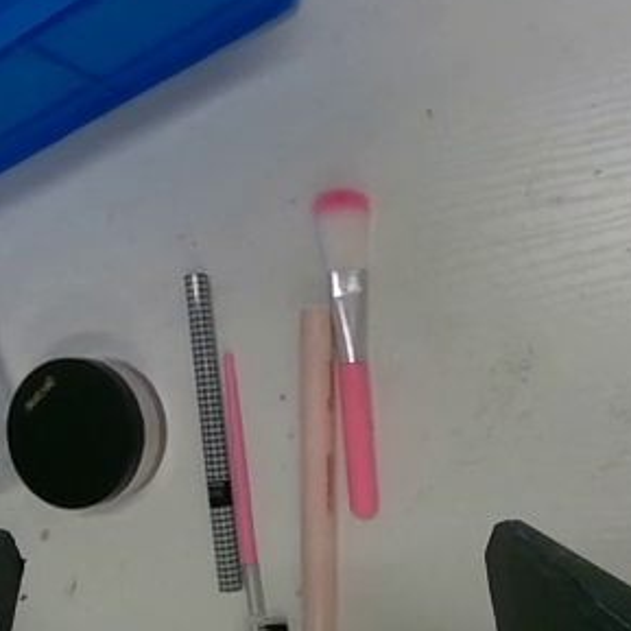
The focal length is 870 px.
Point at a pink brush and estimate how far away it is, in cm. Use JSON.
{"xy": [343, 210], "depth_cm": 32.4}
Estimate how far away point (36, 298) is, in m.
0.383
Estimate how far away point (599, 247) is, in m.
0.295
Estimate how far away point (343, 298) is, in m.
0.325
